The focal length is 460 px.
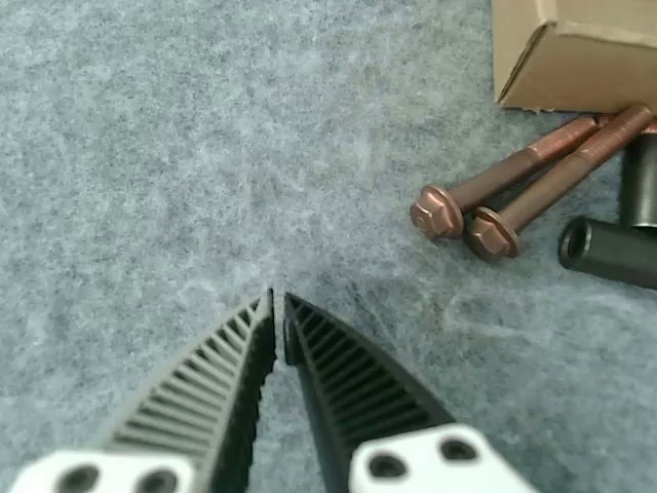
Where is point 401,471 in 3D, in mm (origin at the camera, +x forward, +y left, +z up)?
(72, -12, -35)

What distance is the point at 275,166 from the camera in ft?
0.512

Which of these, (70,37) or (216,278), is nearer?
(216,278)

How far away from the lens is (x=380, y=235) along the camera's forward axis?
0.149m

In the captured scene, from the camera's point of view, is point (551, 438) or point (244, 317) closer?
point (244, 317)

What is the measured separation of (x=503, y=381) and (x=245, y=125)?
0.384 ft

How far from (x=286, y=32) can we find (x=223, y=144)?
4.9 cm

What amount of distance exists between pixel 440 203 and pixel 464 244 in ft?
0.074

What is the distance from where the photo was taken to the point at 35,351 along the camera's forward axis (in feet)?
0.470

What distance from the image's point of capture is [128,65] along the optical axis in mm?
169

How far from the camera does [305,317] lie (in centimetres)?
11.6

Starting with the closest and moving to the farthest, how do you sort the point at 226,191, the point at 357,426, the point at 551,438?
the point at 357,426 < the point at 551,438 < the point at 226,191

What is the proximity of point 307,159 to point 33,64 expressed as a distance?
109mm

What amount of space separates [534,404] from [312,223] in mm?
86

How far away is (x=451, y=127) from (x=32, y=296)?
14.7cm

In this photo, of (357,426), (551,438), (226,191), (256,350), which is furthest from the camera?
(226,191)

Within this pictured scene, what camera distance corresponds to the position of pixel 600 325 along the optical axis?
0.142m

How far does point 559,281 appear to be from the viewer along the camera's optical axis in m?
0.146

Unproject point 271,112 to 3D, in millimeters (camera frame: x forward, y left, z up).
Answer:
(161, 19, 48)

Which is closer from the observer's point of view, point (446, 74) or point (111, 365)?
point (111, 365)

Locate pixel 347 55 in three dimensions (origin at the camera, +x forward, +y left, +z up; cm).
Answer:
(16.6, -0.7, 6.9)

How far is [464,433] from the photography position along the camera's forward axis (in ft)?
0.253

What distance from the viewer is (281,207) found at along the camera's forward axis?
0.501 feet
